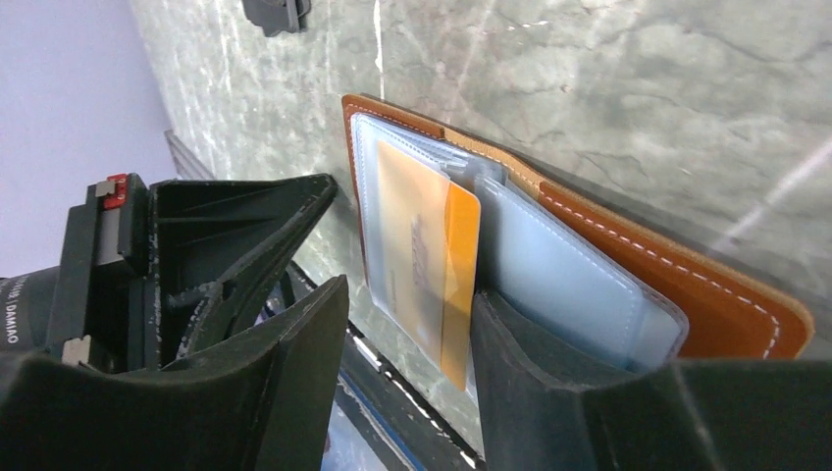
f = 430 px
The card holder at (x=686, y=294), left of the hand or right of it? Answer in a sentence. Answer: From the hand's current position, the card holder at (x=686, y=294) is to the right.
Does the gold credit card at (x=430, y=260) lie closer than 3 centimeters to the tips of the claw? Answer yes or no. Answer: yes
